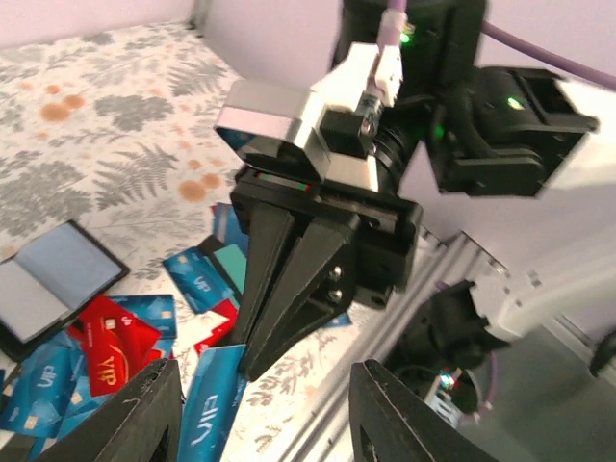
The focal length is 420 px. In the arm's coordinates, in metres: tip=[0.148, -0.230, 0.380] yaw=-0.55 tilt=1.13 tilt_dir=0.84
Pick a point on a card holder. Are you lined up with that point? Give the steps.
Card holder: at (38, 289)
Spot straight below the gripper: (188, 451)
Gap right in the image ≈ -0.133 m
Gap up in the image ≈ 0.199 m
Image right, in the arm's axes = (cos(yaw), sin(yaw)) = (cos(-0.55), sin(-0.55)) = (0.853, -0.523)
Image up, in the arm's axes = (-sin(yaw), cos(yaw)) = (0.523, 0.853)
Move = gap right × image right + gap up × image up = -0.133 × (0.853, -0.523) + 0.199 × (0.523, 0.853) = (-0.009, 0.239) m
Target = tip + move = (0.148, -0.230) + (-0.009, 0.239) = (0.139, 0.009) m
Distance to move = √((-0.009)² + 0.239²) = 0.239 m
Lined up (within 0.02 m)? 0.239 ≥ 0.02, so no
